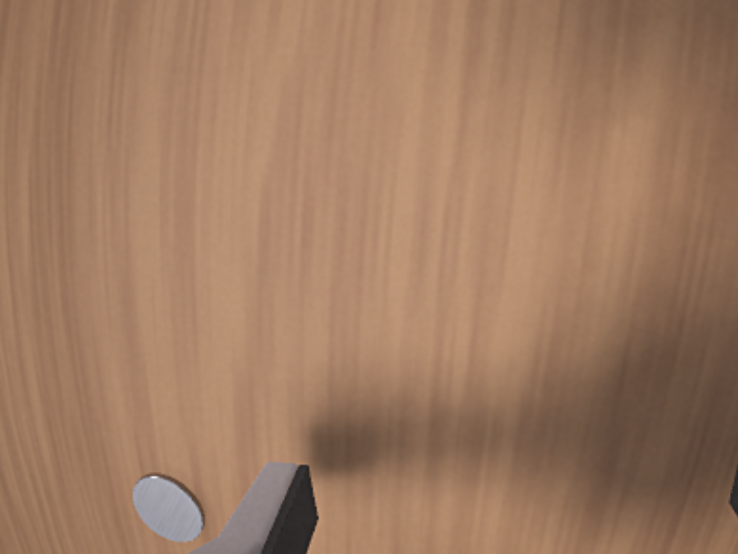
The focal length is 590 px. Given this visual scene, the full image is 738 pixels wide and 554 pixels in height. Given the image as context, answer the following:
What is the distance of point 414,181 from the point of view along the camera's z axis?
10.6 cm

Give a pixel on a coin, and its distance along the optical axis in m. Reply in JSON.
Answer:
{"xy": [167, 507], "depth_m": 0.136}

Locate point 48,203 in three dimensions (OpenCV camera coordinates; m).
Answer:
(-0.075, -0.016, 0.123)

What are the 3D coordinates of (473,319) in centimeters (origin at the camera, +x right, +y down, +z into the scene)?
(2.0, 0.8, 11.0)

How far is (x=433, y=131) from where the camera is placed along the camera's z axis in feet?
0.338

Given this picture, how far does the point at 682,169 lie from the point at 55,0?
5.39 inches

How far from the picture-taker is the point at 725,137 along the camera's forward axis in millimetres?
92

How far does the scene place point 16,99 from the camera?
4.66 inches

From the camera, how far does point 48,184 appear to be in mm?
122

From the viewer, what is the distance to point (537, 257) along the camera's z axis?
0.105 meters

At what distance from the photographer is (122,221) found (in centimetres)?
12.0

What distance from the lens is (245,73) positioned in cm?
10.7
